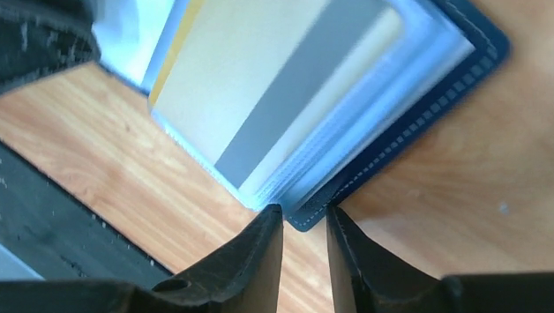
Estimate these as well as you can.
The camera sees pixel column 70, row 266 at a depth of 277 mm.
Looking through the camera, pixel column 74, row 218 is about 248 mm away.
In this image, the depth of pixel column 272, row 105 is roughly 124 mm.
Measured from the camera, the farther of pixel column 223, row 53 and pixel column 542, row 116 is pixel column 223, row 53.
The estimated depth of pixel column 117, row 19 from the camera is 146 mm.
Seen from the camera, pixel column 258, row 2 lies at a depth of 112 mm.
